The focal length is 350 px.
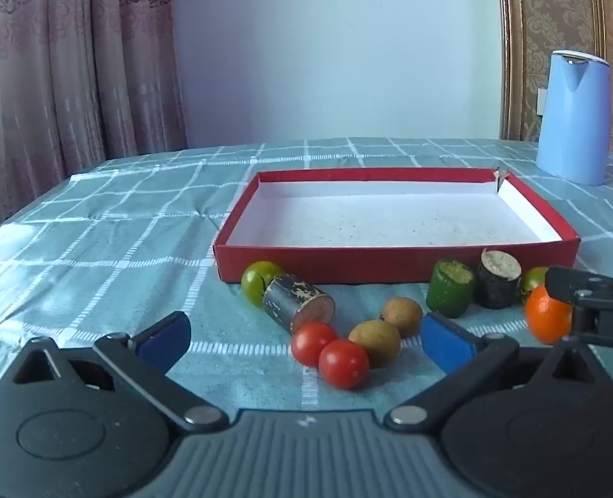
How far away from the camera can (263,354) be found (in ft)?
0.674

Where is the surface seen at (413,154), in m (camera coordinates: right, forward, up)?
(0.193, 0.593, 0.167)

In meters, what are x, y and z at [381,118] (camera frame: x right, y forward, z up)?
(0.264, 1.154, 0.456)

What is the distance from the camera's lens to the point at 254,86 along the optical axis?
1196mm

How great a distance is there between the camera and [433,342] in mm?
123

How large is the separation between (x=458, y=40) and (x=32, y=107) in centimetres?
132.2

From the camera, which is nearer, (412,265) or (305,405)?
(305,405)

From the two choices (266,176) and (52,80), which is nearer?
(266,176)

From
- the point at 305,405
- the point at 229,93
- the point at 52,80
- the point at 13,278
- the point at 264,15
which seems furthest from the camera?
the point at 229,93

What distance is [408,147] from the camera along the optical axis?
64.1 cm

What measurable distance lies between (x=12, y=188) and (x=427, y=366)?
969mm

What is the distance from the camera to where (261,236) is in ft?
1.111

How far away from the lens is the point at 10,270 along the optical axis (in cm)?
28.9

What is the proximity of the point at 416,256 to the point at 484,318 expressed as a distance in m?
0.068

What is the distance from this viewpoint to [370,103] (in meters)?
1.135

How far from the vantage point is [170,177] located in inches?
20.78

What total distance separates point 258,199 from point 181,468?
0.370 metres
